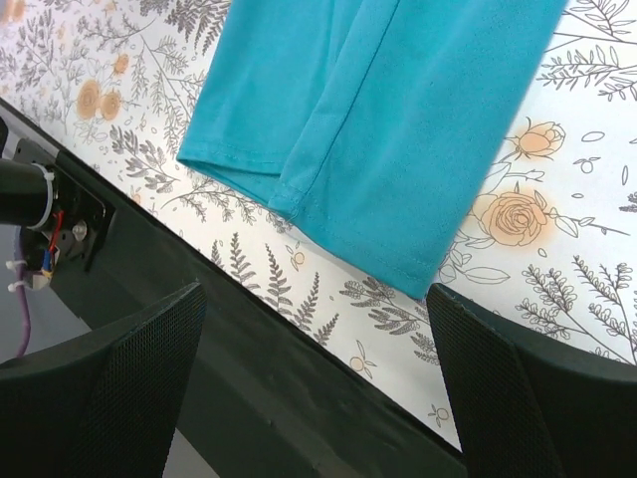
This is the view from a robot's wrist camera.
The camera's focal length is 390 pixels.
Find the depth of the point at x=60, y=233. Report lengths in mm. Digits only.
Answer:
384
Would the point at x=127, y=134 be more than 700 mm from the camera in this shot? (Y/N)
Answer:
N
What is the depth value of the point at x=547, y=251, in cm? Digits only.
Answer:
18.1
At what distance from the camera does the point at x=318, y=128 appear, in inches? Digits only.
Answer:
8.8
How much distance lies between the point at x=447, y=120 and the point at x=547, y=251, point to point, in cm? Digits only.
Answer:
8.1
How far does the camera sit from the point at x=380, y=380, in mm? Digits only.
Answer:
216
